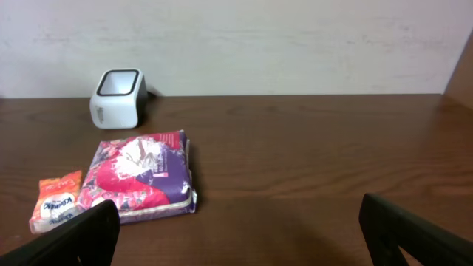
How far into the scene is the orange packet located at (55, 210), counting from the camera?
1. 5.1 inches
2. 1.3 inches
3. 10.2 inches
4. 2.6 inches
3
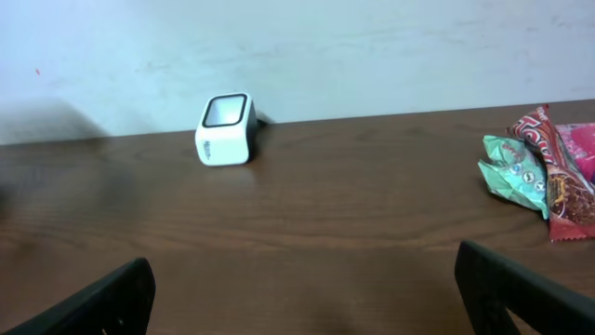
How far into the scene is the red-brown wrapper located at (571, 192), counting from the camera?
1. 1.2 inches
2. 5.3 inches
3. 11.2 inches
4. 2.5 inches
3
